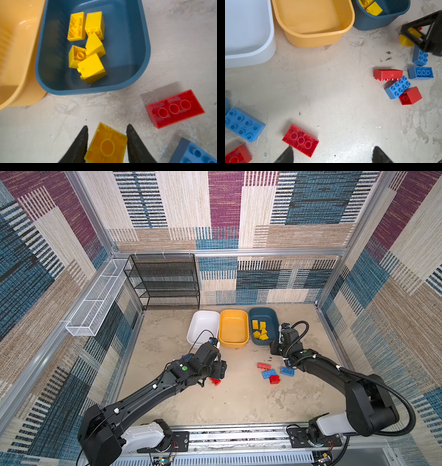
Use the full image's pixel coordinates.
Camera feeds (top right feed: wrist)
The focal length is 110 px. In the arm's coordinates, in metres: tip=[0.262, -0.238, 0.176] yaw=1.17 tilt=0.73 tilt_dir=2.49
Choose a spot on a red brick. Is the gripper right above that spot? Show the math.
Red brick: at (300, 140)
Going straight down, the gripper lands at: (315, 129)
Gap right in the picture: about -0.031 m
Gap up in the picture: about -0.015 m
Picture right, in the arm's axes = (cos(yaw), sin(yaw)) = (cos(1.17), sin(1.17)) = (0.390, 0.921)
Picture up, in the arm's axes = (-sin(yaw), cos(yaw)) = (-0.921, 0.390)
Move = gap right * picture right + gap up * picture up = -0.031 * (0.390, 0.921) + (-0.015) * (-0.921, 0.390) = (0.002, -0.034) m
Goal = tip + move = (0.262, -0.238) + (0.002, -0.034) = (0.264, -0.272) m
Length of the move = sqrt(0.002^2 + (-0.034)^2) = 0.034 m
Lined up (within 0.02 m)? 0.034 >= 0.02, so no
